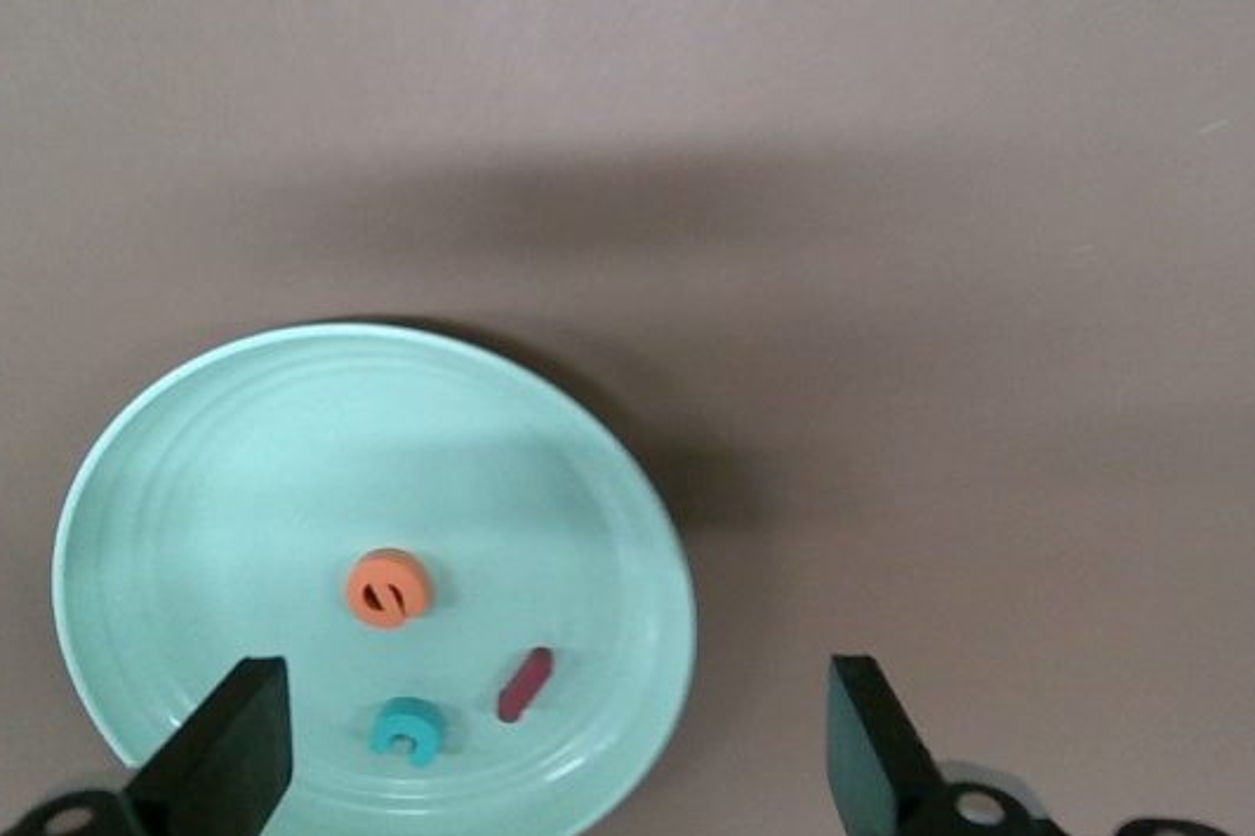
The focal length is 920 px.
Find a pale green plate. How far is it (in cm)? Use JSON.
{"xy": [168, 462], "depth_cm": 28.2}
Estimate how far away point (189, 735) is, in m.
0.122
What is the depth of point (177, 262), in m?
0.275
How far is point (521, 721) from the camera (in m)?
0.312
